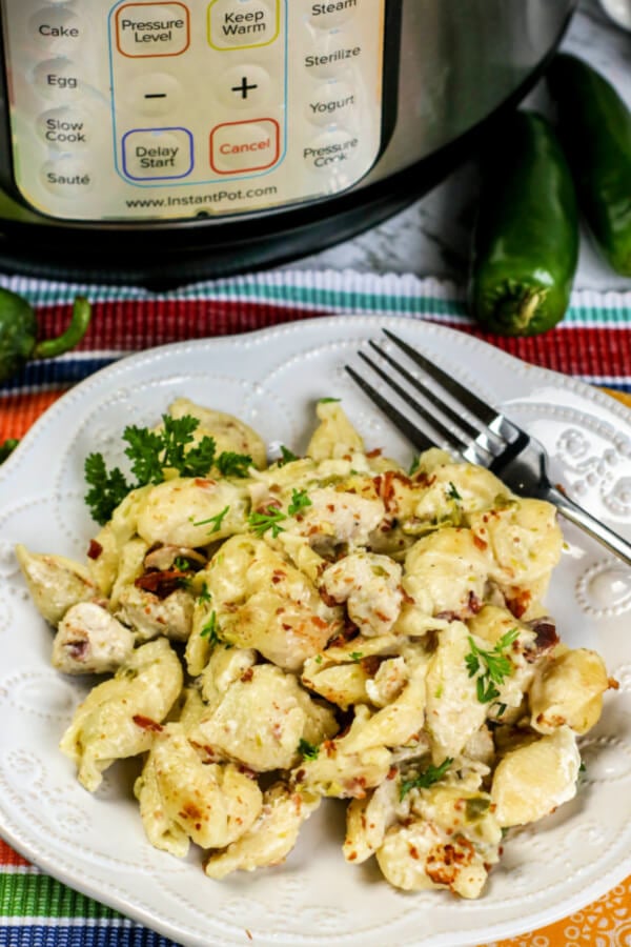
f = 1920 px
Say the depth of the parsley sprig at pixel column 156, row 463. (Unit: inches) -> The parsley sprig at pixel column 156, row 463 is at a depth of 22.4 in.
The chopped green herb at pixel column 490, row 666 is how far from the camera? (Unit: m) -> The chopped green herb at pixel column 490, row 666 sits 0.516 m from the camera.
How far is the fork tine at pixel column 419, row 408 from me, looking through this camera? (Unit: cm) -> The estimated depth of the fork tine at pixel column 419, row 408 from the camera is 60.6 cm.
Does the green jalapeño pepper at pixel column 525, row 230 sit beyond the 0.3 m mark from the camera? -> Yep.
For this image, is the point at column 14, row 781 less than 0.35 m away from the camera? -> Nope.
